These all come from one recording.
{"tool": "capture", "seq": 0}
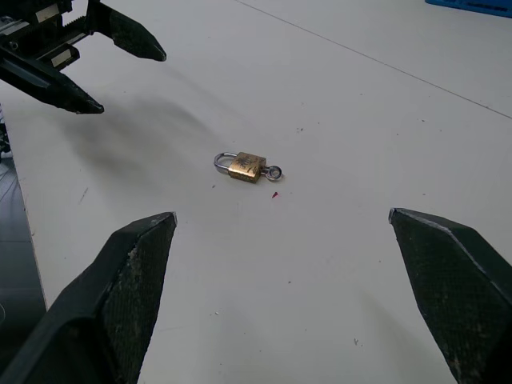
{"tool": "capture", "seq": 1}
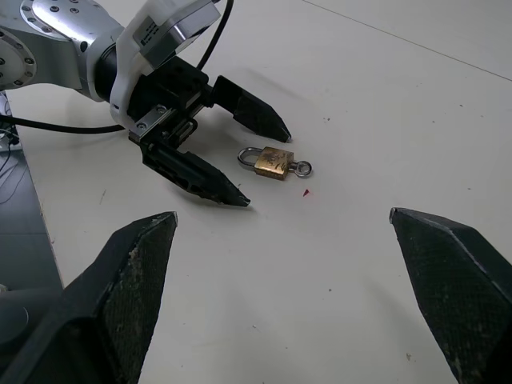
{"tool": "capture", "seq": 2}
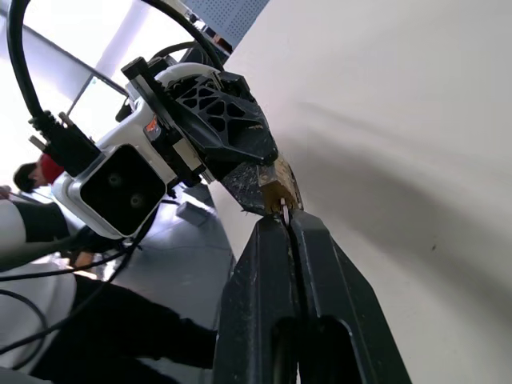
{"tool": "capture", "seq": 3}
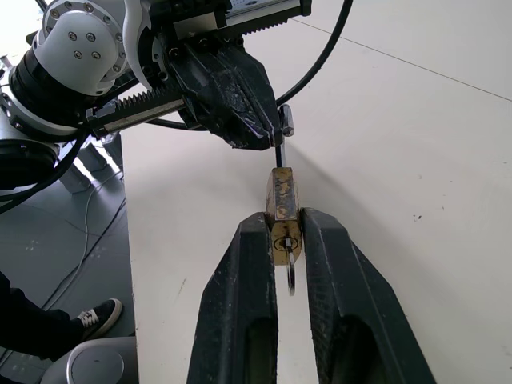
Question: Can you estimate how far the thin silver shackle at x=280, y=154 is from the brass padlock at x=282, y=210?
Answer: about 25 millimetres

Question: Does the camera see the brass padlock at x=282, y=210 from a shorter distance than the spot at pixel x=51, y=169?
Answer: yes

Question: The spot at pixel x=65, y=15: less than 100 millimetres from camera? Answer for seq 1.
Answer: no

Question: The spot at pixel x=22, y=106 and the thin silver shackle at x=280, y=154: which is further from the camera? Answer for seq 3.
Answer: the spot at pixel x=22, y=106

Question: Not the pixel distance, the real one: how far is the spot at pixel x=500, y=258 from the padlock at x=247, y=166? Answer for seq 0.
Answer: about 191 millimetres

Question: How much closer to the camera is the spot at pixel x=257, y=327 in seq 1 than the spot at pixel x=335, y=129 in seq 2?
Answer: 114 millimetres

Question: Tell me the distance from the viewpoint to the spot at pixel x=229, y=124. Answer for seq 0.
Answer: about 294 millimetres

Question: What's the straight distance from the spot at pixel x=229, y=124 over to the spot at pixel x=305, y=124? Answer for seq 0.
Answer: about 71 millimetres

